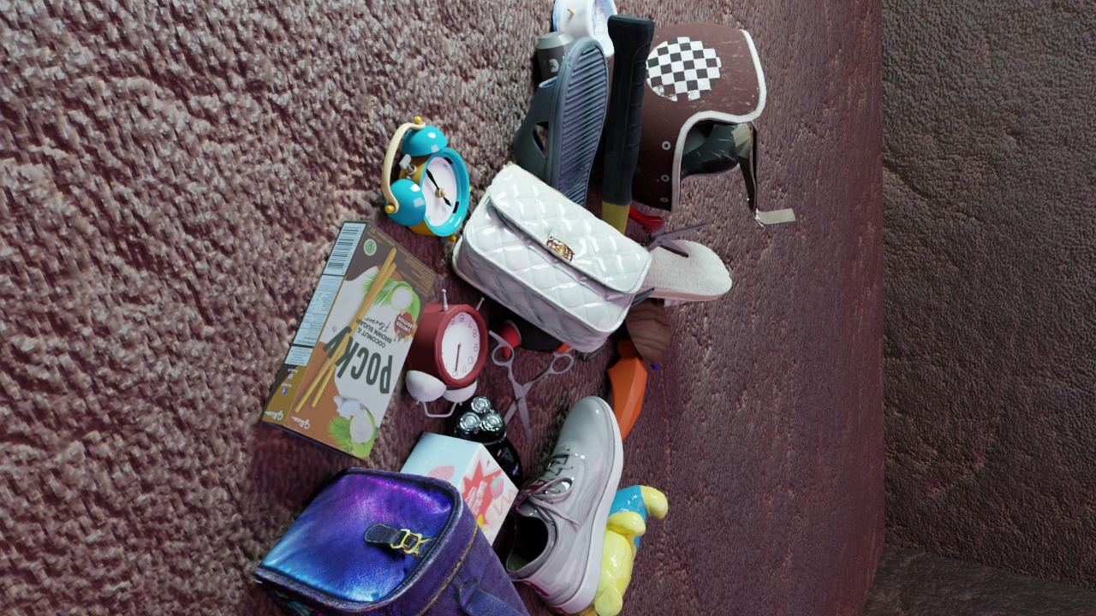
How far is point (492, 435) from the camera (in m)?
0.825
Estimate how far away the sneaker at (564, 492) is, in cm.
94.6
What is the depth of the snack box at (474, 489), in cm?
78.2
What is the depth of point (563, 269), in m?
0.783
